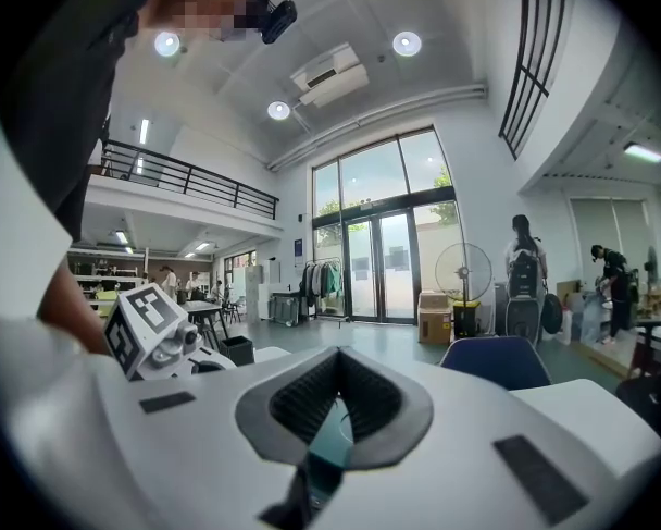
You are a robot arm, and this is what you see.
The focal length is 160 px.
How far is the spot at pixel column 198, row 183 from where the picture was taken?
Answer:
299.3 centimeters
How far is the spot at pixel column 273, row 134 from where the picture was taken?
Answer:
434.8 centimeters
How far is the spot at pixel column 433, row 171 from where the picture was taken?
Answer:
292.9 centimeters
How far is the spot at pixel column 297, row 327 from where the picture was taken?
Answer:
365.2 centimeters
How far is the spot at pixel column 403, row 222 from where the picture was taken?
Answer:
327.6 centimeters
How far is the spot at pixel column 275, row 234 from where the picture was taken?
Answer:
476.2 centimeters
